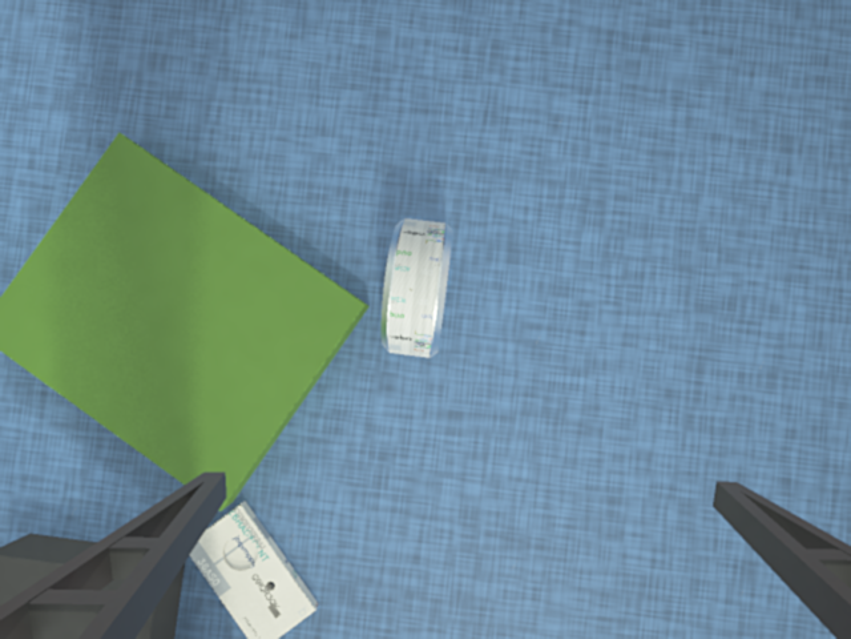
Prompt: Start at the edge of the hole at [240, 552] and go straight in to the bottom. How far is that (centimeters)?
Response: 0.4

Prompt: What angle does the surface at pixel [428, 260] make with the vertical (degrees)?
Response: 72

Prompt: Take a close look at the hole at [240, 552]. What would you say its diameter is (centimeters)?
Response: 2.5

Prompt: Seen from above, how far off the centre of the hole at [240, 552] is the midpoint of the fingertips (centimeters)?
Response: 18.5

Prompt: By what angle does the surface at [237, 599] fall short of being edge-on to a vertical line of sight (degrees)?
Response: 90

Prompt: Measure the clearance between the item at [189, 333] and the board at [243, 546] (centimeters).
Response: 0.5

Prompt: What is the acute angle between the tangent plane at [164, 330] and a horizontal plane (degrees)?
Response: 0

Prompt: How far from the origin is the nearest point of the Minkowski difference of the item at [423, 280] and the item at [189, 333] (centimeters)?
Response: 1.7

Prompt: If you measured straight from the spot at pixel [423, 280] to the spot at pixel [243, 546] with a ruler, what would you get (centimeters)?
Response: 23.2

